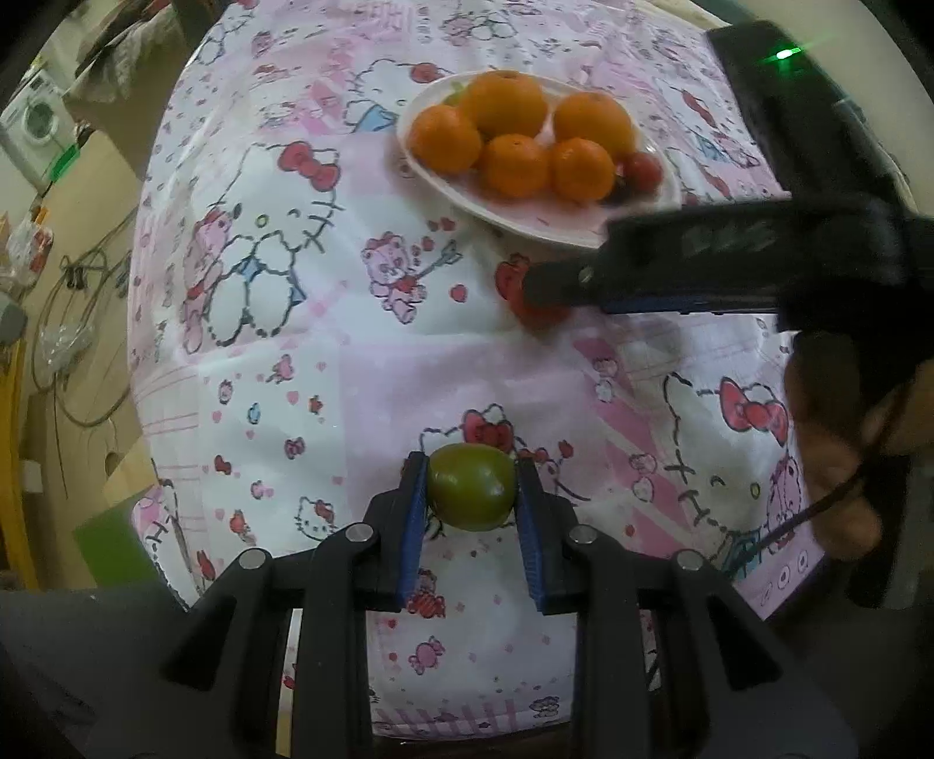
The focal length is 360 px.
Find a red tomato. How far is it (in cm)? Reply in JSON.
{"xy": [643, 175], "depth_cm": 19.6}
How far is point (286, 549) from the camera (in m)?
0.118
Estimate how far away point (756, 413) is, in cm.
16.4
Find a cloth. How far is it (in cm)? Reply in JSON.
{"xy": [322, 322], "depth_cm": 15.1}
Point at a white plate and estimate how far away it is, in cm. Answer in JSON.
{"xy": [546, 217], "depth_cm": 20.2}
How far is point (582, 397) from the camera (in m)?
0.169
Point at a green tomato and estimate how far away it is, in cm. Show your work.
Position in the image: (471, 478)
Opposite edges: (468, 530), (475, 443)
Apparent size = √((475 - 468)² + (530 - 443)²) = 87 px
True size ≈ 2.8 cm
Depth = focal length × true size / apparent size = 360 × 2.8 / 87 = 11.6 cm
